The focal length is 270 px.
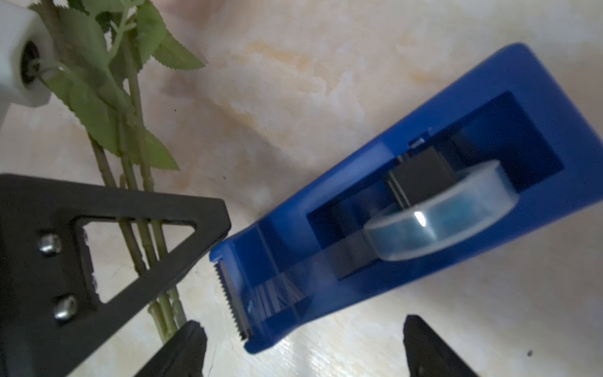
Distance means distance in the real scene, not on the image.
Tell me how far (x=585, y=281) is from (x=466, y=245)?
0.334 ft

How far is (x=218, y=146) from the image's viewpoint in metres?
0.198

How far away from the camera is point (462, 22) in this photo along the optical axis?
6.46 inches

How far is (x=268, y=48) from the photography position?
7.68 inches

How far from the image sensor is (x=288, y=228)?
124mm

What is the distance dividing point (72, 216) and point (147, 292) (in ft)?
0.118

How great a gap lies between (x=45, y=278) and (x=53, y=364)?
2.4 cm

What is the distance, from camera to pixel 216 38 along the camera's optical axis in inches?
8.15

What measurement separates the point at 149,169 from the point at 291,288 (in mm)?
89

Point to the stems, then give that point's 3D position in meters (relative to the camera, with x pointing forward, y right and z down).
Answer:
[146, 173], at (0.132, -0.076, -0.007)

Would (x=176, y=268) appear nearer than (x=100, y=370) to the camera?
Yes

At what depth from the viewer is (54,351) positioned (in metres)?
0.082

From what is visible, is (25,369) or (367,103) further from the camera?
(367,103)

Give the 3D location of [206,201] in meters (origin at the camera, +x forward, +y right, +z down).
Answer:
(0.128, -0.045, 0.005)

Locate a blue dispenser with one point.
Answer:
(468, 138)

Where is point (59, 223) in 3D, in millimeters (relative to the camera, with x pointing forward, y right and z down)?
(92, -82, 11)

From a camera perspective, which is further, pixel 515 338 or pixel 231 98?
pixel 231 98

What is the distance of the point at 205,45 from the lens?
20.9 centimetres

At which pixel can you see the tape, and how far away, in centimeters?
[439,217], 8.8 centimeters

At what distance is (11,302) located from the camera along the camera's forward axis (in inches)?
3.12
